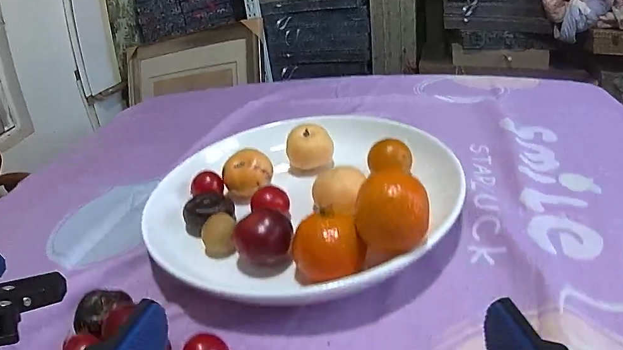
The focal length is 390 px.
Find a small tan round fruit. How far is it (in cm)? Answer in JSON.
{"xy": [307, 145], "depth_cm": 35.4}
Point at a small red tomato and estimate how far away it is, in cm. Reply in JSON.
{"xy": [269, 197], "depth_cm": 29.5}
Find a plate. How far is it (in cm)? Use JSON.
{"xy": [160, 242], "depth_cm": 26.7}
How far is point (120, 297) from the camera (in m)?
0.236
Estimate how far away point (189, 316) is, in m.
0.240
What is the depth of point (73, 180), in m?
0.480
